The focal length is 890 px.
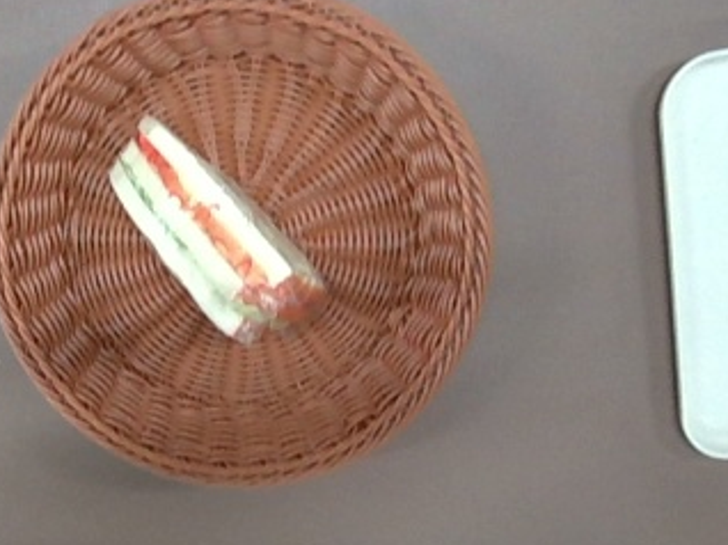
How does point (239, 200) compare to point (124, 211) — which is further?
point (124, 211)

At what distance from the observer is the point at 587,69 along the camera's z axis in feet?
1.89

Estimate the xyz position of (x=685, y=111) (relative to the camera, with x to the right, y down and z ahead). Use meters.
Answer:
(0.198, -0.099, 0.587)

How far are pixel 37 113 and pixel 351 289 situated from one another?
0.21 meters

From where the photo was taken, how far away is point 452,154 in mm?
515

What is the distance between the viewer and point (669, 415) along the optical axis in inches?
24.39

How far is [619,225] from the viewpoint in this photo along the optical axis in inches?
23.40

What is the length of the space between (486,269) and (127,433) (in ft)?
0.78

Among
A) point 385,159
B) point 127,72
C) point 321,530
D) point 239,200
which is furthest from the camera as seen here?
point 321,530

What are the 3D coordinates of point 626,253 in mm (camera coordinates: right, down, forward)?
(167, -11, 598)

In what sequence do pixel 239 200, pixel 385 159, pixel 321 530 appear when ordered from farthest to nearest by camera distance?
pixel 321 530, pixel 385 159, pixel 239 200

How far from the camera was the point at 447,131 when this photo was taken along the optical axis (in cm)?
51.2

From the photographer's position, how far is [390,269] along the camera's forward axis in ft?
1.86

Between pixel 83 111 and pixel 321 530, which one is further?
pixel 321 530

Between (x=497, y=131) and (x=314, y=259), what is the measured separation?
0.458 feet

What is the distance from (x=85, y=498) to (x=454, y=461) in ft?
0.83

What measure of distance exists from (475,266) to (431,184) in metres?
0.06

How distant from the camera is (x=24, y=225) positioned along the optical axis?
1.680 feet

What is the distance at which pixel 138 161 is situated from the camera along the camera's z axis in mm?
511

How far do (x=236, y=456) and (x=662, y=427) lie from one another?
0.955ft

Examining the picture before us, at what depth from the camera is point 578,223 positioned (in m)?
0.59

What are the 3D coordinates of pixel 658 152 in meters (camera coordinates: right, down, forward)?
(0.183, -0.074, 0.590)

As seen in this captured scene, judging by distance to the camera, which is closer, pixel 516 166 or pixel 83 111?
pixel 83 111
